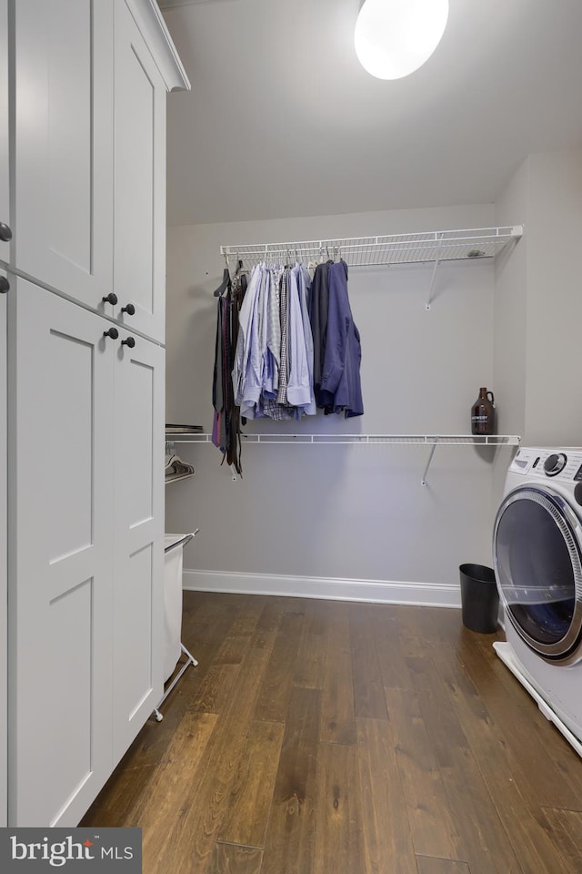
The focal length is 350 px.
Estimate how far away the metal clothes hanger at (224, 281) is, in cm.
194.6
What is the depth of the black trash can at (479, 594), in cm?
184.4
